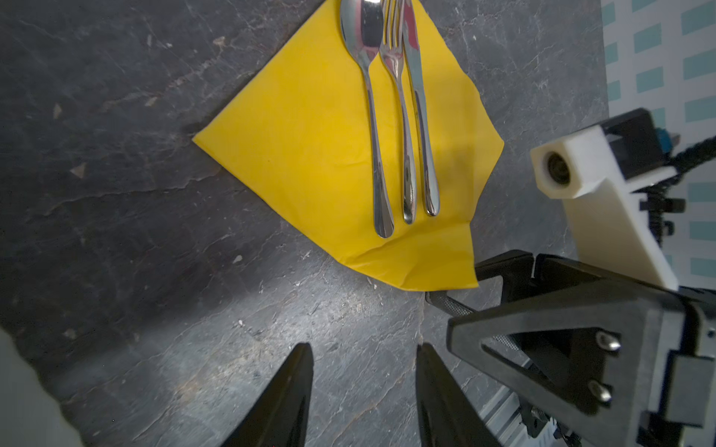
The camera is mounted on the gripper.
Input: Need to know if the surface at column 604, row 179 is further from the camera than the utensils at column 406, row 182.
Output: no
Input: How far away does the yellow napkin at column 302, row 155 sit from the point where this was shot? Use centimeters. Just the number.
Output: 15.9
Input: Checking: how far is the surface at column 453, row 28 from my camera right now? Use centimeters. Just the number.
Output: 23.1
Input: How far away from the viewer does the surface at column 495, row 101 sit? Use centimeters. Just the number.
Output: 26.4
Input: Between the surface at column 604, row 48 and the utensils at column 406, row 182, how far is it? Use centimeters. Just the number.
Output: 52.9
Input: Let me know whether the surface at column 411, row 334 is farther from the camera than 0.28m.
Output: no
